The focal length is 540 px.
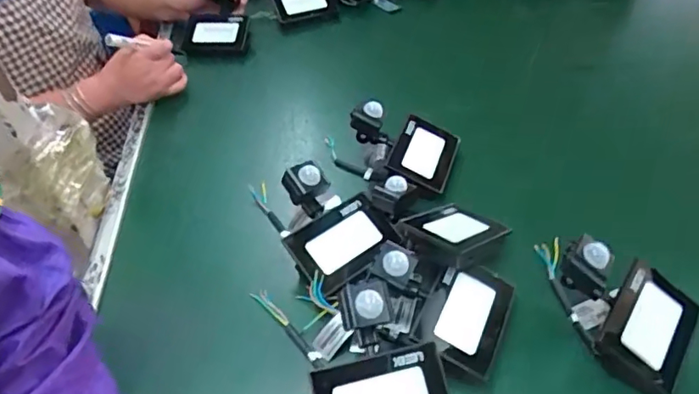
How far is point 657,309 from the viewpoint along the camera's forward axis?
0.471 metres

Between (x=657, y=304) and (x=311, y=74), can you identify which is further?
(x=311, y=74)

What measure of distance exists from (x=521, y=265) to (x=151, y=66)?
593 millimetres

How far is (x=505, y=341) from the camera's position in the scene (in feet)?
1.575

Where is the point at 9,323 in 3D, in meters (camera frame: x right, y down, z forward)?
(-0.174, 0.065, 0.289)

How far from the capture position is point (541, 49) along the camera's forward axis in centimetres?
106.6

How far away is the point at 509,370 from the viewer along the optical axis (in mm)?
463

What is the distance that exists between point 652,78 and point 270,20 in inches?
31.80

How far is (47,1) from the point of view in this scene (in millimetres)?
820

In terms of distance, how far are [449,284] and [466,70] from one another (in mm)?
660

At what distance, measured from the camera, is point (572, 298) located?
1.710ft

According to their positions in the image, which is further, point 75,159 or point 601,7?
point 601,7

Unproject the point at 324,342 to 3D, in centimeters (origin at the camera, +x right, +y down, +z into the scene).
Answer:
(-2.3, 13.6, 51.2)

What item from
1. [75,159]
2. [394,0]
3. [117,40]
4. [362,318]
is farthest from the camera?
[394,0]

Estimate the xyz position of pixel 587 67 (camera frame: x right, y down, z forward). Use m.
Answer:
(0.489, -0.265, 1.087)

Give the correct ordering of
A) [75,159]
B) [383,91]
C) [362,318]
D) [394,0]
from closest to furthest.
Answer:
1. [362,318]
2. [75,159]
3. [383,91]
4. [394,0]

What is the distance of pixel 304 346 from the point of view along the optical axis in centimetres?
51.4

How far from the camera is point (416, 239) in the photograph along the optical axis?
519mm

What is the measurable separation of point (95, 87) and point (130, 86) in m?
0.047

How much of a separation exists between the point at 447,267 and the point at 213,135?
467mm

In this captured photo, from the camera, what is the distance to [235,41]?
92.4 cm

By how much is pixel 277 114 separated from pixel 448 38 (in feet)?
1.433

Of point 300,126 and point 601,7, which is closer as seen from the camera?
point 300,126
